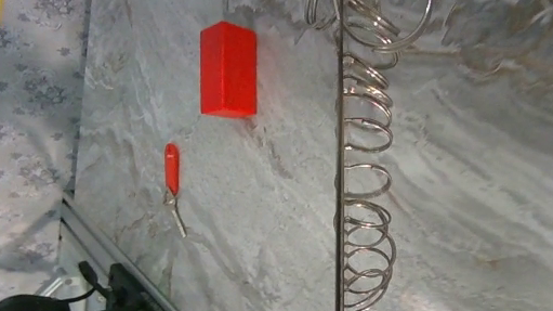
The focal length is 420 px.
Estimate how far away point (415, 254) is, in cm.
22.6
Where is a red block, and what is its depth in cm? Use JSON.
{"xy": [228, 46], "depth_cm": 28.9}
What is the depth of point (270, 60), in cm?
29.9
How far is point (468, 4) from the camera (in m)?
0.201
